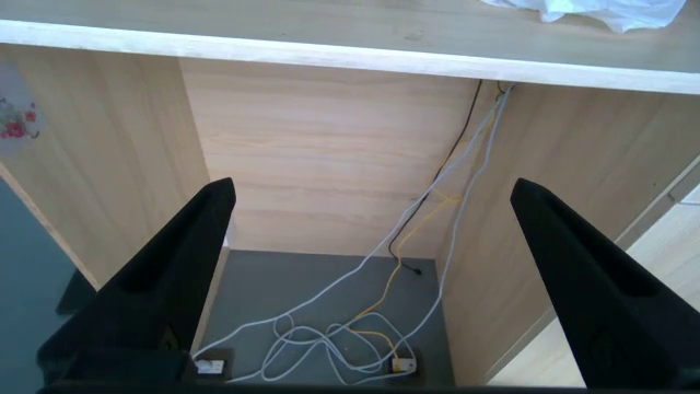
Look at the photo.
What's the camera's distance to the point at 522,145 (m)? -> about 0.822 m
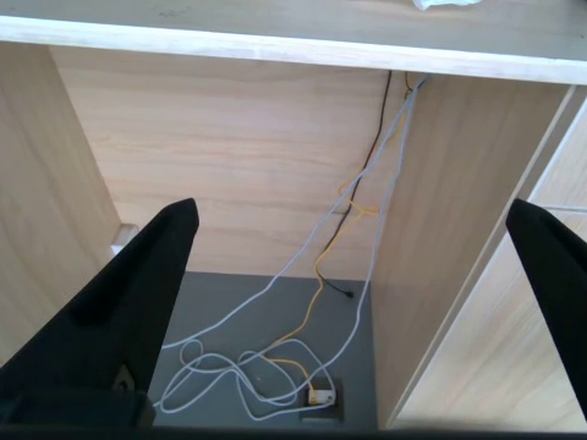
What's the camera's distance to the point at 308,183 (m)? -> about 1.107 m
